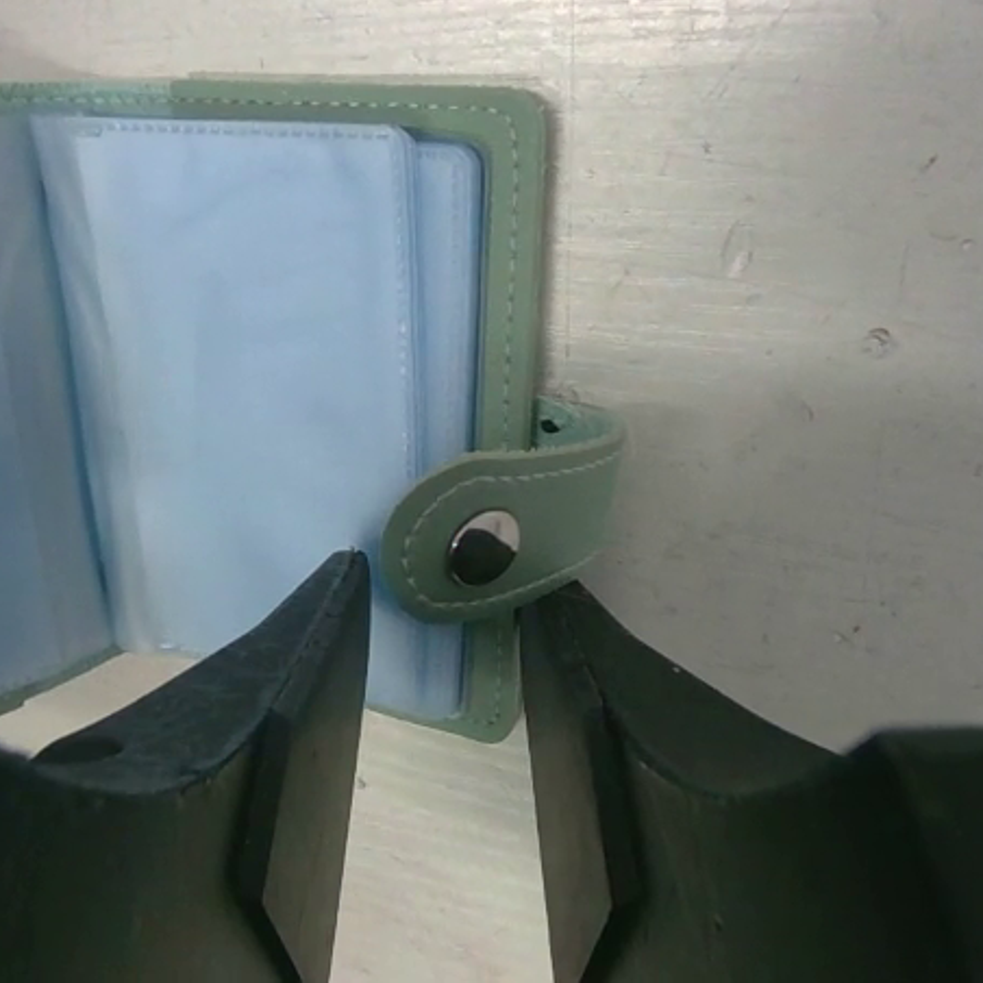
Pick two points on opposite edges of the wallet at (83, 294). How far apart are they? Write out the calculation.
Physical size ~ 10.2 cm
Edges: (77, 672), (87, 85)
Apparent size = sqrt((87 - 77)**2 + (672 - 85)**2) = 587 px
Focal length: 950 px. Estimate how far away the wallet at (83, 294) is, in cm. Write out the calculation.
Depth = focal length * physical size / apparent size = 950 * 10.2 / 587 = 16.5 cm
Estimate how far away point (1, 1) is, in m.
0.149
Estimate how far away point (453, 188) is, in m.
0.129
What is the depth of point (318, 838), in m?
0.094
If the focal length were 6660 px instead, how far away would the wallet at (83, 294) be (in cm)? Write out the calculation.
Depth = focal length * physical size / apparent size = 6660 * 10.2 / 587 = 115.7 cm
